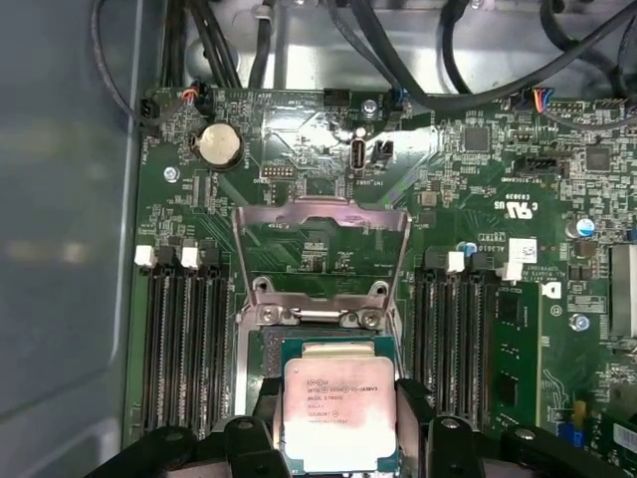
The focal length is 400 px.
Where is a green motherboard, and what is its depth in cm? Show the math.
Location: (496, 209)
Endpoints: (135, 260), (610, 287)
Apparent size = √((610 − 135)² + (287 − 260)²) = 476 px
Physical size ≈ 21.8 cm
Distance = focal length × physical size ÷ apparent size = 400 × 21.8 ÷ 476 = 18.3 cm
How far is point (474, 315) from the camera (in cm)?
18.0
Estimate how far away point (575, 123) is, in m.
0.174
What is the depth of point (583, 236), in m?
0.179
